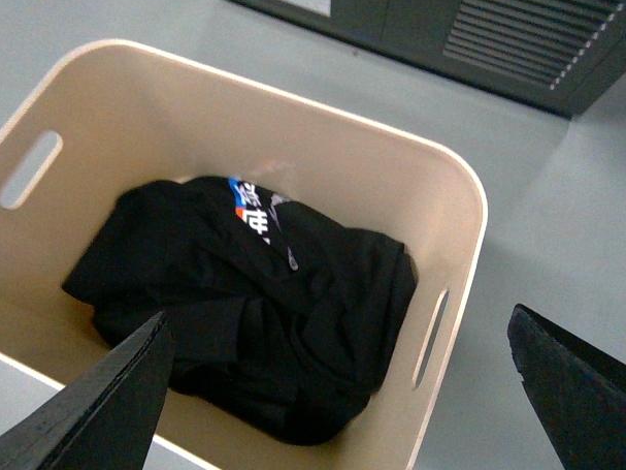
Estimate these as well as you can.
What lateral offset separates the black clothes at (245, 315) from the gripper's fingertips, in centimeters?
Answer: left: 5.6 centimeters
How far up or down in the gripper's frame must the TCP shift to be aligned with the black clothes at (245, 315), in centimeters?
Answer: down: 19.9 centimeters
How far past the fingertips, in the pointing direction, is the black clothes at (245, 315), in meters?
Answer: 0.220 meters
